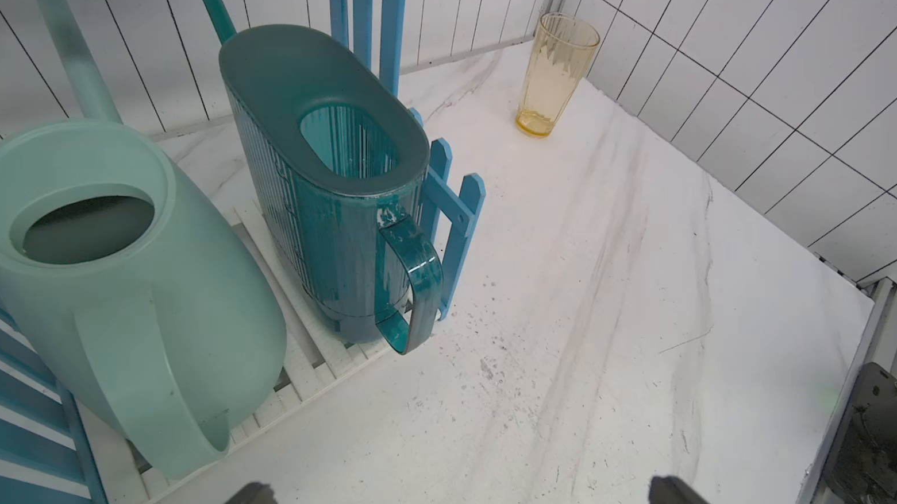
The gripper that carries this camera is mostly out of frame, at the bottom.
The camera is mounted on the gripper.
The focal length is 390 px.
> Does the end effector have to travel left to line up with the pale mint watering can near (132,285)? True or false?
True
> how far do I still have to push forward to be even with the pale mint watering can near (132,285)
9.3cm
